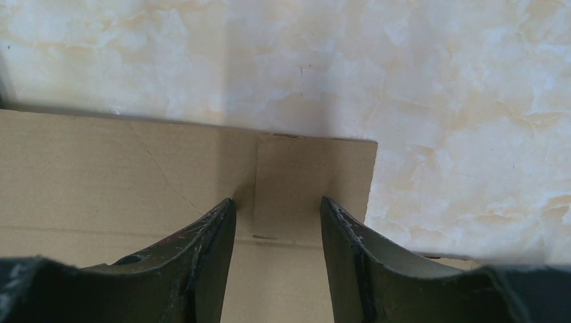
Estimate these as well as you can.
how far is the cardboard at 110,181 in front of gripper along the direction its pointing about 0.9 cm
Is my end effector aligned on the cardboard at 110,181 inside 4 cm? no
